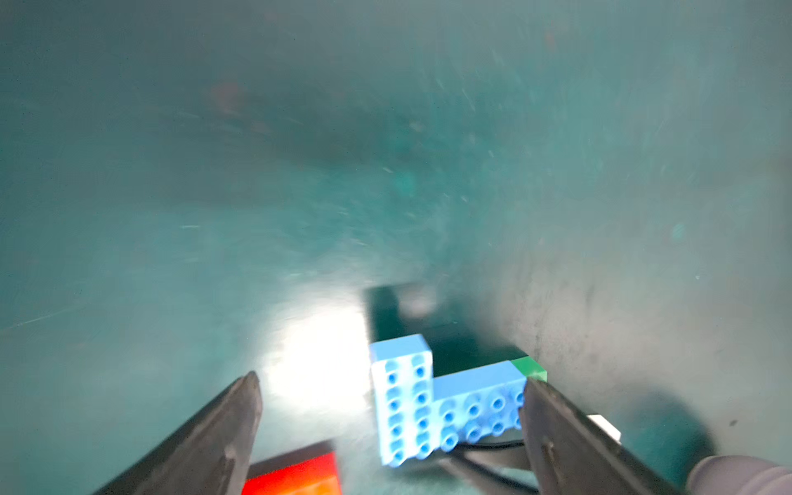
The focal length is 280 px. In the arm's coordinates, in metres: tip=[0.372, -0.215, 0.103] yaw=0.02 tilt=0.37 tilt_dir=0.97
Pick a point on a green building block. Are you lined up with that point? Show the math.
Green building block: at (532, 368)
Going straight down, the gripper lands at: (363, 298)
Error right in the picture ≈ 0.119 m
Error up in the picture ≈ -0.053 m
Picture right, in the arm's axes = (cos(yaw), sin(yaw)) = (cos(0.02), sin(0.02)) = (1.000, 0.020)
Picture up, in the arm's axes = (-sin(yaw), cos(yaw)) = (-0.020, 1.000)
Move = error right × picture right + error up × picture up = 0.119 × (1.000, 0.020) + (-0.053) × (-0.020, 1.000) = (0.120, -0.051) m
Goal = tip + move = (0.372, -0.215) + (0.120, -0.051) = (0.492, -0.266) m
Distance to move = √(0.120² + (-0.051)²) = 0.130 m
Lined up (within 0.02 m)? 0.130 ≥ 0.02, so no
